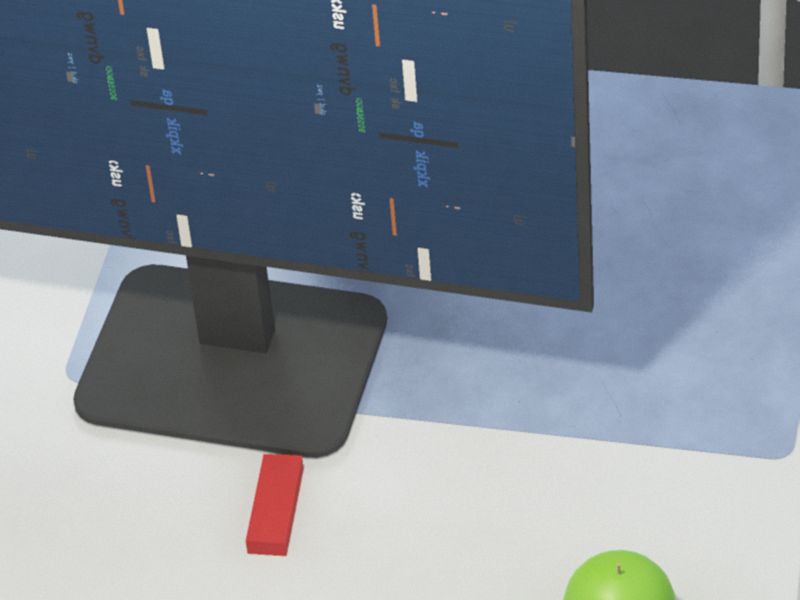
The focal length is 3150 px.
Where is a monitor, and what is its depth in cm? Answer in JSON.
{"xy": [293, 182], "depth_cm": 230.0}
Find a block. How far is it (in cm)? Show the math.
Position in the image: (274, 505)
Opposite edges: (254, 501), (295, 509)
Size in the image = sqrt((295 - 254)^2 + (509 - 501)^2) = 42 px
True size ≈ 3.2 cm
Distance = focal length * true size / size in the image = 3150 * 3.2 / 42 = 240.0 cm
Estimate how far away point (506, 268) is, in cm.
231.0
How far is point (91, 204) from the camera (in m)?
2.372
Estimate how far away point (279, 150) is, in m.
2.279
